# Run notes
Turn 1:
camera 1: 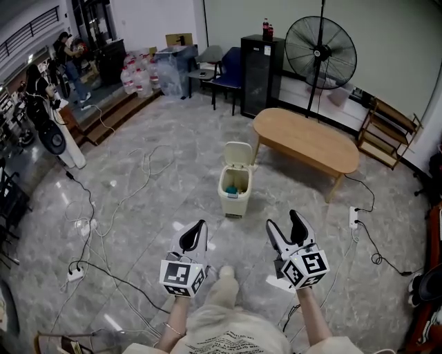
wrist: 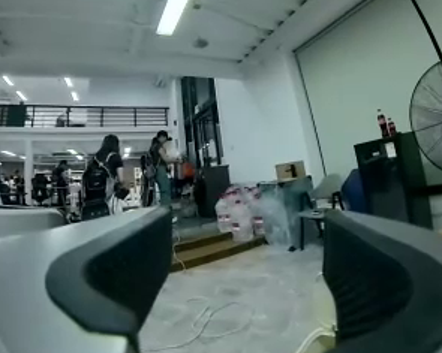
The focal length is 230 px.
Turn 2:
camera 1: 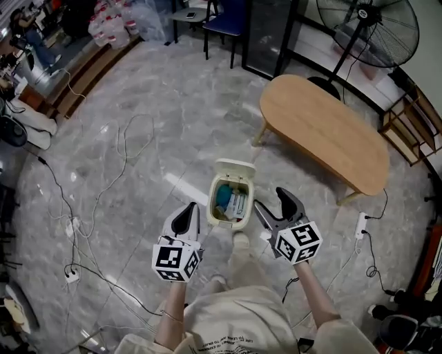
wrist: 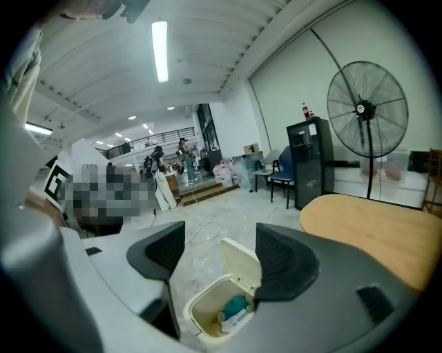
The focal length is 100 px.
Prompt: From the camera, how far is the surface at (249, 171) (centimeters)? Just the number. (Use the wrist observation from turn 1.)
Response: 410

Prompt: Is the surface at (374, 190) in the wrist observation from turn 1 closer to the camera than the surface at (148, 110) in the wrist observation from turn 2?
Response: yes

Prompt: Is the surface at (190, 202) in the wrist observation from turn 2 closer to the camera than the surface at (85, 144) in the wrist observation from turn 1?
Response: yes

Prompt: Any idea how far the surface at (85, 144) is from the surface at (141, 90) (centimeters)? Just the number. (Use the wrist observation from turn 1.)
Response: 216

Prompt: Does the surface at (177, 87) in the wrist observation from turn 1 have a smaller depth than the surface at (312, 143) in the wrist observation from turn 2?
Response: no

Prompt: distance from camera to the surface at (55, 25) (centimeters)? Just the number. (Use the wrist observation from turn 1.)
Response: 200

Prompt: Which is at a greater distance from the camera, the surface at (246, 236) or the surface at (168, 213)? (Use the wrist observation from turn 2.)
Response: surface at (168, 213)

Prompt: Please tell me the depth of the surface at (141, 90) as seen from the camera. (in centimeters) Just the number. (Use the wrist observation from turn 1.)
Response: 564

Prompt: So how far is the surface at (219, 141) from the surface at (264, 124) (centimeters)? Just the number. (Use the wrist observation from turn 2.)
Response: 229

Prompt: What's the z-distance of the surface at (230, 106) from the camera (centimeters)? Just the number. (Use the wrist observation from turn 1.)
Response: 440

